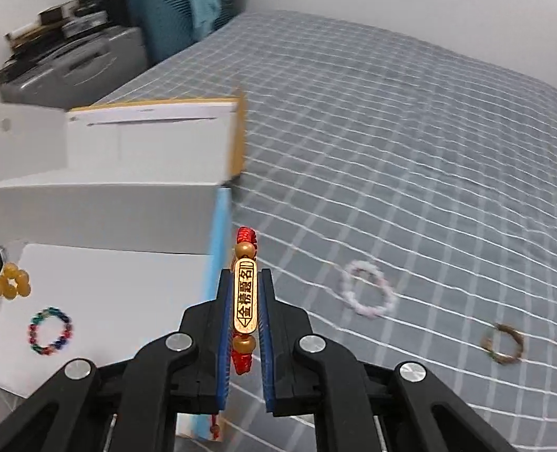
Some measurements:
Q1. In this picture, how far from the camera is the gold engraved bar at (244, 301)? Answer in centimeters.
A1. Approx. 11 centimeters

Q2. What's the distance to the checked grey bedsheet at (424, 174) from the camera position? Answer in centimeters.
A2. Approx. 53 centimeters

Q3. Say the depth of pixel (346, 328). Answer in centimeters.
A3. Approx. 34 centimeters

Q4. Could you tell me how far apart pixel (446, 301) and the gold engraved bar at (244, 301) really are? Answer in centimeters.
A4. Approx. 34 centimeters

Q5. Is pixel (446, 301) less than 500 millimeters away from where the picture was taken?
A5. Yep

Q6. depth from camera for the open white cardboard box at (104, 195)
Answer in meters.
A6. Approx. 0.32 meters

